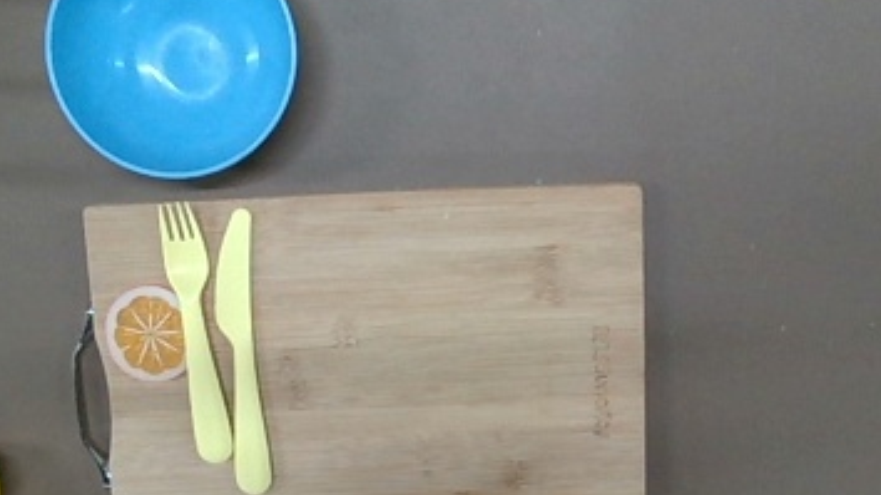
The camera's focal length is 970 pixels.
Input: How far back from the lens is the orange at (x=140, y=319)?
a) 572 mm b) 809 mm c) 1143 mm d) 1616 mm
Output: a)
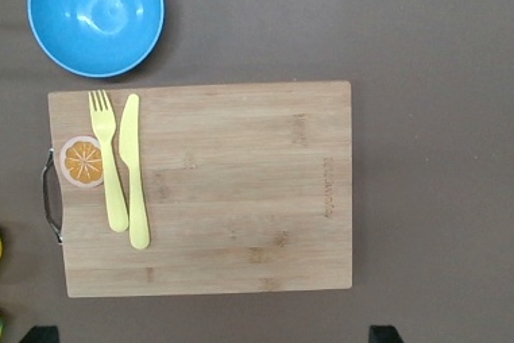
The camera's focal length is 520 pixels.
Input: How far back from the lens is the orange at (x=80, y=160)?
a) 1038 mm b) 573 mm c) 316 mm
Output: b)
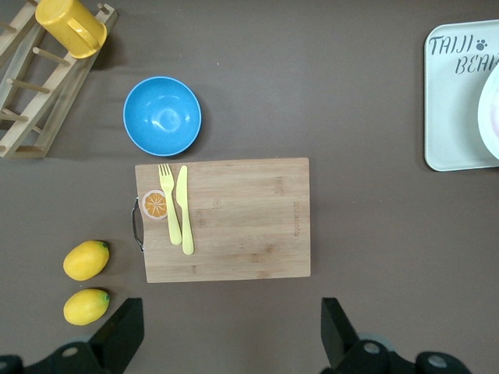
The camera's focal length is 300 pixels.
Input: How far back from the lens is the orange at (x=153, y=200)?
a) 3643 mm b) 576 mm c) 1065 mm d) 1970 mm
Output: b)
